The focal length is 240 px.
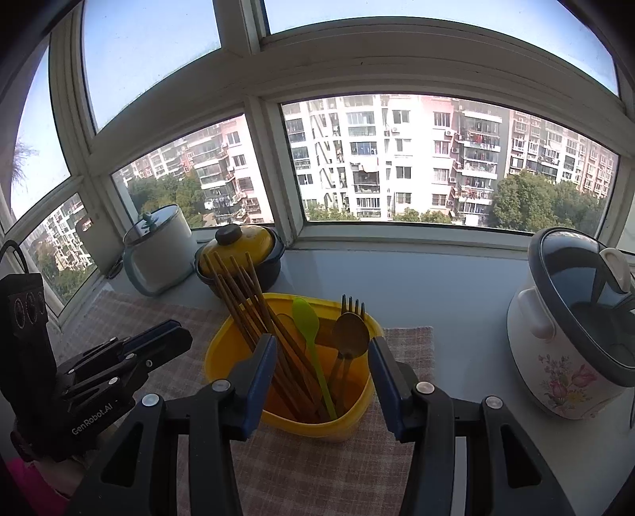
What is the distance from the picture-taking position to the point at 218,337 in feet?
0.69

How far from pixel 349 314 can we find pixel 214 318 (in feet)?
1.02

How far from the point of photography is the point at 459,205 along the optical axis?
444 millimetres

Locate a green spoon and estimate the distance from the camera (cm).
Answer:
(308, 322), 22.4 cm

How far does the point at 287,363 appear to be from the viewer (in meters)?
0.23

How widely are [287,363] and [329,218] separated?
1.278 ft

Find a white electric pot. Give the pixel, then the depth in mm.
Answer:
(159, 250), 454 mm

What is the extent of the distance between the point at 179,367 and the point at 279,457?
23.1 cm

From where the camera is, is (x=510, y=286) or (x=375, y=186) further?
(x=375, y=186)

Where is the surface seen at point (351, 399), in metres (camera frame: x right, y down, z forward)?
(0.038, 0.152, 0.273)

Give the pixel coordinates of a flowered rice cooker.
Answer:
(572, 326)

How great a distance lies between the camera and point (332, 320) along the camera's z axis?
0.765ft

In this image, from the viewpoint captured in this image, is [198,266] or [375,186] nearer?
[198,266]

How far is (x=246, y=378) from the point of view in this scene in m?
0.09

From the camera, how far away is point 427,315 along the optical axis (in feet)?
1.17

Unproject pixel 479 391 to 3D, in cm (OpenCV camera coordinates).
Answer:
(21.0, 15.1, 24.6)

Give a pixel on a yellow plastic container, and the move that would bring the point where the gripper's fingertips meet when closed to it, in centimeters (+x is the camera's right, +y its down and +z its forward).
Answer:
[349, 417], offset (1.9, 5.7, 1.3)

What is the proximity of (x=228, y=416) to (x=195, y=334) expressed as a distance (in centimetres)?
38.8

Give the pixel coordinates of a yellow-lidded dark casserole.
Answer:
[242, 254]

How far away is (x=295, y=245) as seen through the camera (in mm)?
553

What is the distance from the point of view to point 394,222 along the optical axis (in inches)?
20.30

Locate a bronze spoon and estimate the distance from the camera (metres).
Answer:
[351, 335], 0.206 metres
